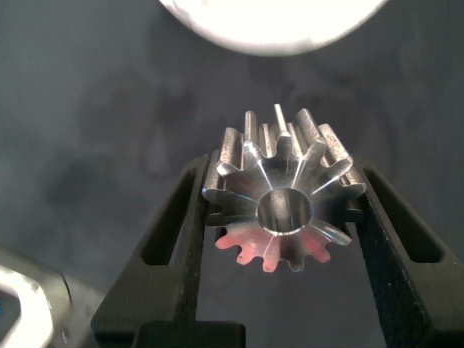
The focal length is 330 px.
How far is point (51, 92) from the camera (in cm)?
18.4
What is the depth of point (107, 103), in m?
0.19
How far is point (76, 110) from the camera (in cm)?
19.0
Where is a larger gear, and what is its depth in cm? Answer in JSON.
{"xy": [283, 183], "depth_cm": 9.5}
